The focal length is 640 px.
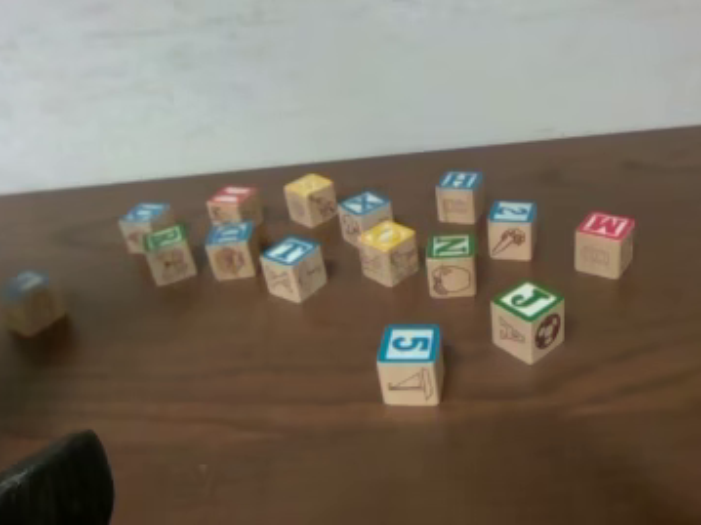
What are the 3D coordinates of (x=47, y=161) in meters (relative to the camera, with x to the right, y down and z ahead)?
(-0.296, -0.101, 0.656)

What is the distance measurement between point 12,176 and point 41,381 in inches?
13.50

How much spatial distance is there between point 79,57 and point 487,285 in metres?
0.433

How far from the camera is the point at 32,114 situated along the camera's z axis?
63.1 centimetres

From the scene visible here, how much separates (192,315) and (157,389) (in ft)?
0.230

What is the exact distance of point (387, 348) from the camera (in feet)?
1.074

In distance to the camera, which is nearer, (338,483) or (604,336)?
(338,483)

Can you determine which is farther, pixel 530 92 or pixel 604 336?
pixel 530 92

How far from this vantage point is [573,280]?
0.400 m

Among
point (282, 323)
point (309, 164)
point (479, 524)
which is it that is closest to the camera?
point (479, 524)

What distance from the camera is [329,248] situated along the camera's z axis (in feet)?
1.583

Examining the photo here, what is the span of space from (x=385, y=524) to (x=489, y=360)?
0.371ft

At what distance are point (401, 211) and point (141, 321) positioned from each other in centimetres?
21.2

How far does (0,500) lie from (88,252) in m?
0.499

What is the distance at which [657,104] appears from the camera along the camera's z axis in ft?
1.856

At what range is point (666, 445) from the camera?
0.281 m

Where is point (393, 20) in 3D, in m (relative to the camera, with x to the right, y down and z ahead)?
(0.039, -0.213, 0.551)

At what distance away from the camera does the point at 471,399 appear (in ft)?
1.078

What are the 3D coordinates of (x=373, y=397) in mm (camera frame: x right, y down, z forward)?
(14, 72, 343)

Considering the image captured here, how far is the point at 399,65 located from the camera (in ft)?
1.876

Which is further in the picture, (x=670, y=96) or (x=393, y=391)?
(x=670, y=96)

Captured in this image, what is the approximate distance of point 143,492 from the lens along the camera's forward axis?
12.49 inches

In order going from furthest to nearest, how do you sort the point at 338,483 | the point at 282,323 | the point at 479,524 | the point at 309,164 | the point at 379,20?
the point at 309,164
the point at 379,20
the point at 282,323
the point at 338,483
the point at 479,524
